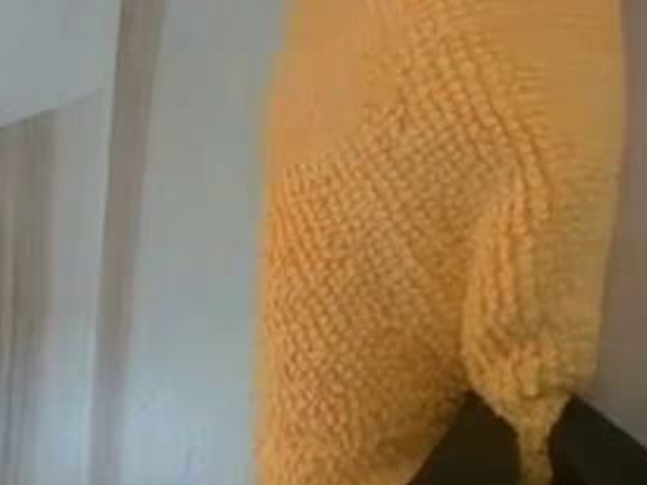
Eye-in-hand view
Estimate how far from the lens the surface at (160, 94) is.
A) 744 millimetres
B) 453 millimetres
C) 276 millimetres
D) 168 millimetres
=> D) 168 millimetres
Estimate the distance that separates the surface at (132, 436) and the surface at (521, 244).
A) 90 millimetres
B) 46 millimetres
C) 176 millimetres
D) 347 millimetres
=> A) 90 millimetres
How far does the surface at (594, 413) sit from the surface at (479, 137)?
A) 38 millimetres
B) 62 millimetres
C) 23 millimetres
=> A) 38 millimetres
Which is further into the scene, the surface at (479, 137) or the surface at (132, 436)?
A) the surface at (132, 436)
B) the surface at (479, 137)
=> A) the surface at (132, 436)
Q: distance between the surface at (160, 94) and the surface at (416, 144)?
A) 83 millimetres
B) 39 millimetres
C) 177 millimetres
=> A) 83 millimetres
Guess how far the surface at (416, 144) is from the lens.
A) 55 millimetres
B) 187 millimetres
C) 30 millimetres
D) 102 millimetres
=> D) 102 millimetres
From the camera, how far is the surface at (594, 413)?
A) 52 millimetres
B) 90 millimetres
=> B) 90 millimetres
